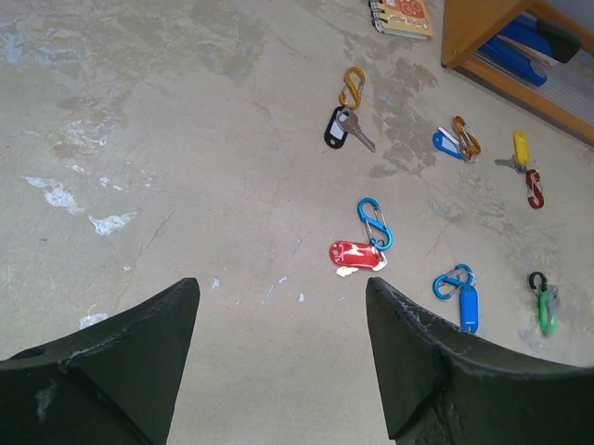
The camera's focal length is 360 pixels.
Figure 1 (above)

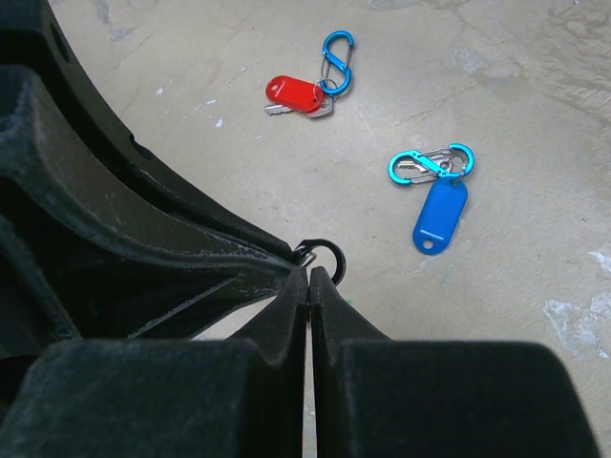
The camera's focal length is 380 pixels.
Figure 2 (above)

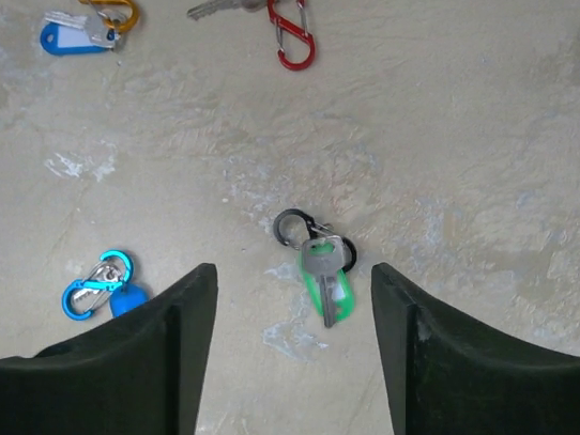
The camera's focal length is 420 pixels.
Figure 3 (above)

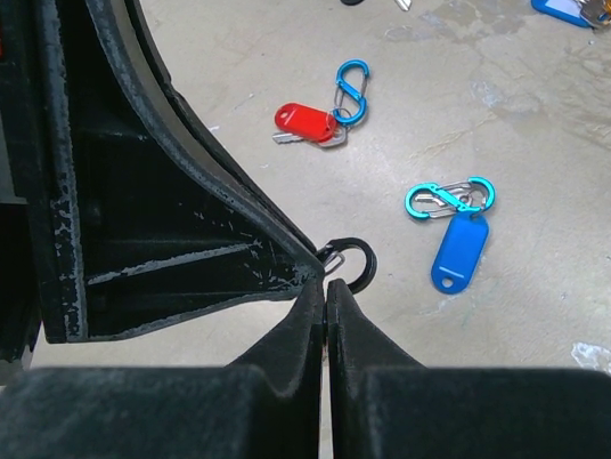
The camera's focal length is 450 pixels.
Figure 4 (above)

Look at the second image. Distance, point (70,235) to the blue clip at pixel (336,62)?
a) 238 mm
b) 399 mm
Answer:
a
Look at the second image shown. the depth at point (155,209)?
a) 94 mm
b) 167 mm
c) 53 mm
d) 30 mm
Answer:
a
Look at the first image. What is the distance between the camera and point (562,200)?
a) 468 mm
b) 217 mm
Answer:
a
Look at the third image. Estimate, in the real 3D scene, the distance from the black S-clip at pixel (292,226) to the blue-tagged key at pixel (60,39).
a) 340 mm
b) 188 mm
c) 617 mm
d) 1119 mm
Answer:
b
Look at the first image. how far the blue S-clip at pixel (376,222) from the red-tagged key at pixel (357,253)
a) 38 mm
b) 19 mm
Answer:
a
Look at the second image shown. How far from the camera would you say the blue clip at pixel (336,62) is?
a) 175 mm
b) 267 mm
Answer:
b
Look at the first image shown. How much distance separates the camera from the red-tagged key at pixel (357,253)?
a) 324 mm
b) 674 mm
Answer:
a
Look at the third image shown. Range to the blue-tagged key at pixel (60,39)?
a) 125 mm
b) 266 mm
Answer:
b
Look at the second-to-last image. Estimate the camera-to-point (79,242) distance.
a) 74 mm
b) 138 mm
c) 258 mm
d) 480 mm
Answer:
c
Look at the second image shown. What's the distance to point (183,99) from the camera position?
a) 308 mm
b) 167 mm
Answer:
a
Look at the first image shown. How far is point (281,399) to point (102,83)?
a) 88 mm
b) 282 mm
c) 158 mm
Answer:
b
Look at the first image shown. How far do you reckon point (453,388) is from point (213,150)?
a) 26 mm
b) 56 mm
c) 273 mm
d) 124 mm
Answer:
c
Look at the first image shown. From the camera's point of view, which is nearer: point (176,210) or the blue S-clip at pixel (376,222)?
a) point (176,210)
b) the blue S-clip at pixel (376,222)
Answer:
a
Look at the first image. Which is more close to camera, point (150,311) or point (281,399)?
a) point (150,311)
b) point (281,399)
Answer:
a
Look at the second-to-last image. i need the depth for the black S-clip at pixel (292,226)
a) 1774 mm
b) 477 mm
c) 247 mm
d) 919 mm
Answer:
c
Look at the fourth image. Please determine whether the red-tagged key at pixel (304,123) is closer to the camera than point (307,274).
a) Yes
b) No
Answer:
b
